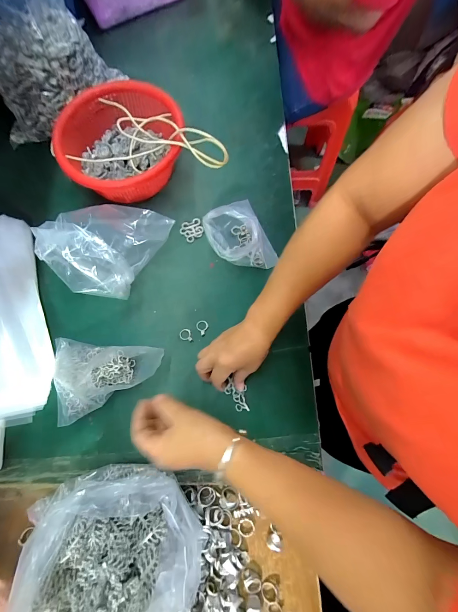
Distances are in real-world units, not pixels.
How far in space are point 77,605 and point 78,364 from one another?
28.7 cm

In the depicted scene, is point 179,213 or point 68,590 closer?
point 68,590

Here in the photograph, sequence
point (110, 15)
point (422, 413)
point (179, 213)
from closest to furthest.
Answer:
point (422, 413), point (179, 213), point (110, 15)

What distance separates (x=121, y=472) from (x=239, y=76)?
31.32 inches

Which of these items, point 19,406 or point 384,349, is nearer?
point 384,349

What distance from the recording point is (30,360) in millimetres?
399

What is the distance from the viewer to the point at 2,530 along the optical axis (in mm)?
332

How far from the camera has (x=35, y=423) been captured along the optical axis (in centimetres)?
37.9

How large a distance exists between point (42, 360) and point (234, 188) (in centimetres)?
47.4

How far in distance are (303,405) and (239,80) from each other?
679 mm

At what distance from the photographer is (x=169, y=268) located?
48.9 centimetres

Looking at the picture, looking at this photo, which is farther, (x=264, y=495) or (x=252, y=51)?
(x=252, y=51)

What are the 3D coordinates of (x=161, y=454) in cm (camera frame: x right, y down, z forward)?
(-7.0, 15.3, 24.5)

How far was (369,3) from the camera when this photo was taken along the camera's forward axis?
2.090 feet

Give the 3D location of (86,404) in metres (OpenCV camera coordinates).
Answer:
(-0.223, 0.157, 0.372)

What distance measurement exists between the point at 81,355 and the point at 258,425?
30.9 cm

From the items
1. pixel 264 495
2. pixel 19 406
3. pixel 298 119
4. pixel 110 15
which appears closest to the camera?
pixel 264 495

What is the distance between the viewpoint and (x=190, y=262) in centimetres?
49.7

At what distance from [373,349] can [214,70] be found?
681 millimetres

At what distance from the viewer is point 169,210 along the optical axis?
20.34 inches

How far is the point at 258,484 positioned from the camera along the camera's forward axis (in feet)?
0.739

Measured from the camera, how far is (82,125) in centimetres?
48.7

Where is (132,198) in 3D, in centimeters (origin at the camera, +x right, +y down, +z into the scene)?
(-18.6, -19.3, 50.2)
